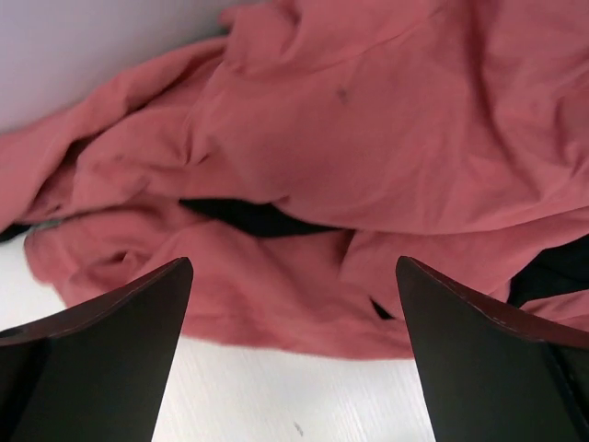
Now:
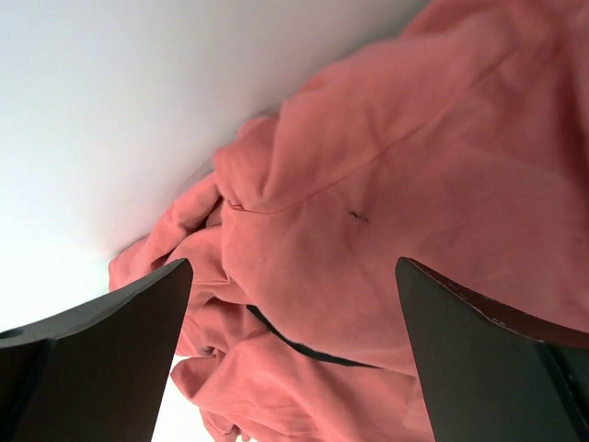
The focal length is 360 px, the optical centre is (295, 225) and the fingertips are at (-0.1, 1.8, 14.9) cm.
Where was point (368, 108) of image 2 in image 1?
[371, 9]
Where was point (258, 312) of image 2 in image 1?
[196, 204]
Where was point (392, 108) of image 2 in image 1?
[383, 16]
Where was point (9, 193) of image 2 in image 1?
out of view
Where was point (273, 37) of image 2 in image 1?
out of view
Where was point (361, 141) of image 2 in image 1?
[362, 33]
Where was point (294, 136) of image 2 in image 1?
[321, 13]
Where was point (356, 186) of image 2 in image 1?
[347, 71]
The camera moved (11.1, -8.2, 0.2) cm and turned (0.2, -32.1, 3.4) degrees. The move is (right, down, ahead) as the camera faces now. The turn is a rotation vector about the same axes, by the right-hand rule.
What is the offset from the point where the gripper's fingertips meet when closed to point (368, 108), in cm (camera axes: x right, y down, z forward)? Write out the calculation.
Match in image 1: (371, 9)
Lens distortion: small
Without the rotation = (371, 9) rotated by (-0.2, 32.1, -3.4) degrees = (621, -76)
Shift in x = 621 - 368 = 253 px
Pixels from centre = 621 - 295 = 326 px
Depth = (focal length * move right - pixels from centre * move ahead) / shift = (360 * 11.1 - 326 * 0.2) / 253 = (3996 - 65.2) / 253 = 3930.8 / 253 = 15.5 cm
Right of the camera = (x - centre x) * depth / focal length = (368 - 295) * 15.5 / 360 = 3.1 cm
Down from the camera = (y - centre y) * depth / focal length = (108 - 225) * 15.5 / 360 = -5.0 cm
Offset = (right, down, depth) - fingertips = (3.1, -5.0, 15.5) - (-0.1, 1.8, 14.9) = (3.2, -6.8, 0.6) cm
Is that point where the fingertips would close? no
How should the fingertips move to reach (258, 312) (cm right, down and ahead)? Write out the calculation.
Match in image 1: (196, 204)
Lens distortion: small
Without the rotation = (196, 204) rotated by (-0.2, 32.1, -3.4) degrees = (402, 205)
Shift in x = 402 - 258 = 144 px
Pixels from centre = 402 - 295 = 107 px
Depth = (focal length * move right - pixels from centre * move ahead) / shift = (360 * 11.1 - 107 * 0.2) / 144 = (3996 - 21.4) / 144 = 3974.6 / 144 = 27.6 cm
Right of the camera = (x - centre x) * depth / focal length = (258 - 295) * 27.6 / 360 = -2.8 cm
Down from the camera = (y - centre y) * depth / focal length = (312 - 225) * 27.6 / 360 = 6.7 cm
Offset = (right, down, depth) - fingertips = (-2.8, 6.7, 27.6) - (-0.1, 1.8, 14.9) = (-2.7, 4.9, 12.7) cm
Is that point where the fingertips would close? no
